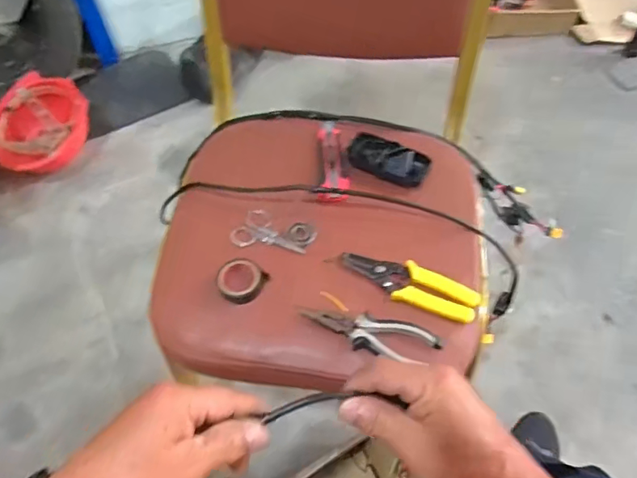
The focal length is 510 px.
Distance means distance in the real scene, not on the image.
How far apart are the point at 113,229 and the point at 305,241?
26.86 inches

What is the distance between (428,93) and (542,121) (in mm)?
304

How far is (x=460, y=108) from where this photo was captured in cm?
73.6

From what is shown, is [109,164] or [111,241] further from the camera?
[109,164]

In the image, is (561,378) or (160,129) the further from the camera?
(160,129)

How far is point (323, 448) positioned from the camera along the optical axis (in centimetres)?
87.7

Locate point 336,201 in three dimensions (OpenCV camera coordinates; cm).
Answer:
(2.3, -4.7, 64.3)

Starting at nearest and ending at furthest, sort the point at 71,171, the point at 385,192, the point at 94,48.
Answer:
1. the point at 385,192
2. the point at 71,171
3. the point at 94,48

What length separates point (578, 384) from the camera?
94.7cm

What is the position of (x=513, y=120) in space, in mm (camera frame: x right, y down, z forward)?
(481, -290, 1255)

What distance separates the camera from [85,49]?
1.375 meters

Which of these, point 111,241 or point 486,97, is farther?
point 486,97

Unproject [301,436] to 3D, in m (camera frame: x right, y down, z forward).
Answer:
(-0.029, 0.344, 0.877)

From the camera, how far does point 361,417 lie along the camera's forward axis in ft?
1.141

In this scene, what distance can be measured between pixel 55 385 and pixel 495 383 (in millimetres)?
855

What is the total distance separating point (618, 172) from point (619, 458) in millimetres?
611

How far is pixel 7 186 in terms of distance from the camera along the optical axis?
1.178 metres

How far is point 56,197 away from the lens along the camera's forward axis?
1.174 m

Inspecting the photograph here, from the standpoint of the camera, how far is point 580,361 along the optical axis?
0.958 meters

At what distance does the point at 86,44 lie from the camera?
1377mm

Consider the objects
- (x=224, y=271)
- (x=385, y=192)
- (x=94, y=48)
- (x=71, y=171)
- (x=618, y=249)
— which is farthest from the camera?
(x=94, y=48)

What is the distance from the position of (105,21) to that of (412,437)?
1413mm

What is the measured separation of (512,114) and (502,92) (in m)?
0.078
